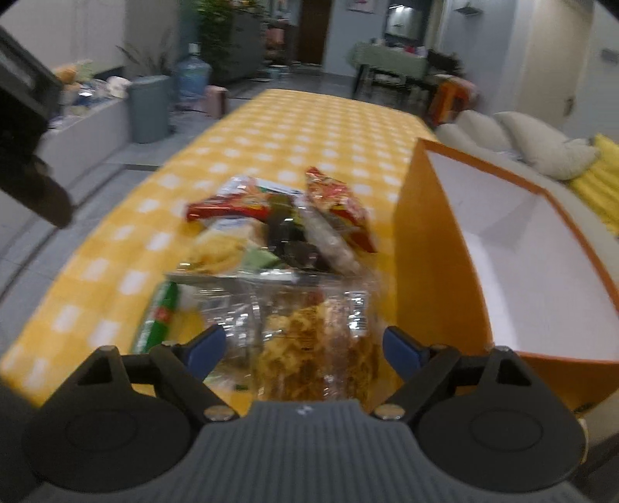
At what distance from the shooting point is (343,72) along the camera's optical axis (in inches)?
166.02

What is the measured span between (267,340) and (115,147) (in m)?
1.75

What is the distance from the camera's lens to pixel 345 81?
12.853 ft

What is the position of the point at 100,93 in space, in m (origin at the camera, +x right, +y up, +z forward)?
(-1.202, 0.980, 1.151)

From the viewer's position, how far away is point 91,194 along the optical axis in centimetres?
101.7

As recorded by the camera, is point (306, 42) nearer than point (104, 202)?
No

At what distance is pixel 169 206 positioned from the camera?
33.3 cm

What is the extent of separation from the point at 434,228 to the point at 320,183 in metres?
0.14

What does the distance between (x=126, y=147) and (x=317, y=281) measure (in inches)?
69.91

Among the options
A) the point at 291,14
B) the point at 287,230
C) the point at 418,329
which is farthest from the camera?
the point at 291,14

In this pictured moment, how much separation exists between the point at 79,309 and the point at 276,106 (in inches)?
29.39

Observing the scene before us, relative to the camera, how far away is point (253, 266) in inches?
8.56

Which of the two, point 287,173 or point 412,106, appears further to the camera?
point 412,106

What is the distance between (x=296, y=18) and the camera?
394.5cm

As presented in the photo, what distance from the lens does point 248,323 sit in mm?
185

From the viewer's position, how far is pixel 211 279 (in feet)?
0.71

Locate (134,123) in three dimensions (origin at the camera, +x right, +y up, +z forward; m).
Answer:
(-1.039, 0.830, 1.375)

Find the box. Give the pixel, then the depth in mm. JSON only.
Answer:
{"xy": [437, 271], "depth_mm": 188}
